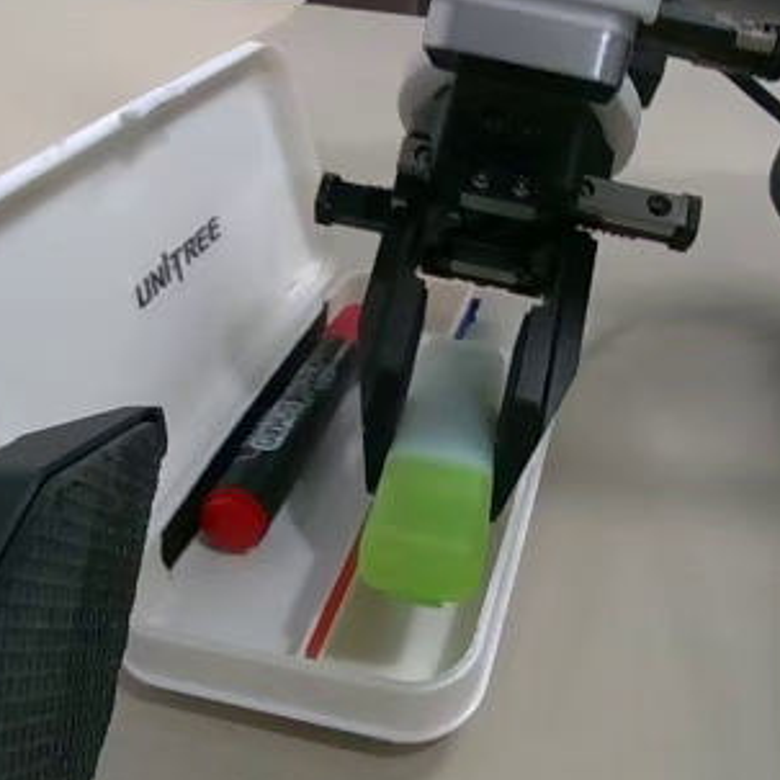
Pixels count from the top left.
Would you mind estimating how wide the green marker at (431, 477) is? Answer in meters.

0.025 meters

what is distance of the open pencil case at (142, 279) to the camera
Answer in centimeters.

23.8 centimeters

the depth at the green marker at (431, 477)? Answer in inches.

9.0 inches

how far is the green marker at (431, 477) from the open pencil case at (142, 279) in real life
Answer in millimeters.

83 millimeters

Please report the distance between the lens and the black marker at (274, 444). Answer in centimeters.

25.2 centimeters

